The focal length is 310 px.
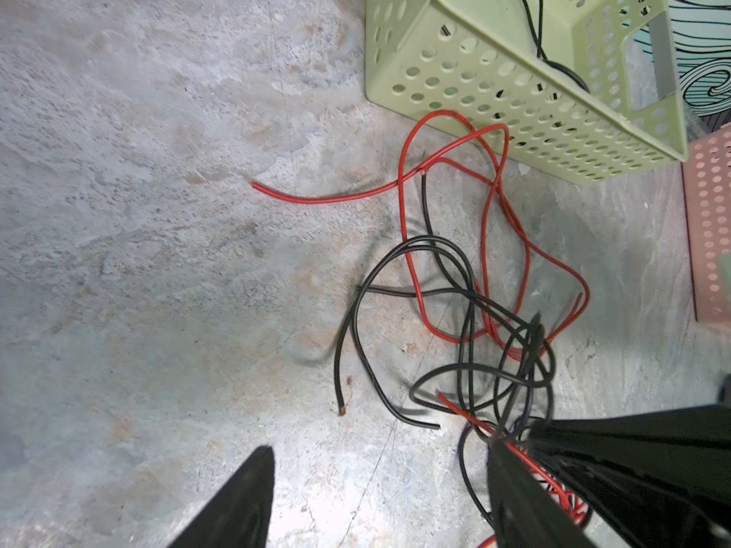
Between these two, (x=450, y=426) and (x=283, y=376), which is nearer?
(x=283, y=376)

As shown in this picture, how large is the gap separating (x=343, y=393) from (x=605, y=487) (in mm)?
131

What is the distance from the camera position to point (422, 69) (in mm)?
181

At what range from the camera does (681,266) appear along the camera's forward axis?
41.1 centimetres

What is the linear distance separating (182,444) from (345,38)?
0.246 m

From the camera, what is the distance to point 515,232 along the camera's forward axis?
0.267 metres

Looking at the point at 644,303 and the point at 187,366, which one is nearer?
the point at 187,366

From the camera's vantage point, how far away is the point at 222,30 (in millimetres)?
180

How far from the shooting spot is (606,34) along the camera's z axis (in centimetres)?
31.6

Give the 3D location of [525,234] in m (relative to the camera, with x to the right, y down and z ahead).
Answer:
(0.146, -0.034, 0.273)

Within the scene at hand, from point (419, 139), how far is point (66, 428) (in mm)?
247

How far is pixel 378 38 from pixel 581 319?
291 mm

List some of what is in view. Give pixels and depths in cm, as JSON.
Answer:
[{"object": "table", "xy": [114, 237], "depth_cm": 14.5}]

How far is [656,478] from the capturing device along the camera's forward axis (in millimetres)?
112

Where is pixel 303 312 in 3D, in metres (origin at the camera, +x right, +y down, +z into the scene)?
(-0.035, 0.021, 0.176)

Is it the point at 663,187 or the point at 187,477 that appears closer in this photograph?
the point at 187,477

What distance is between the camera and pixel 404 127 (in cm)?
22.8

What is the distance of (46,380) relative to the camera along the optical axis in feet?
0.422
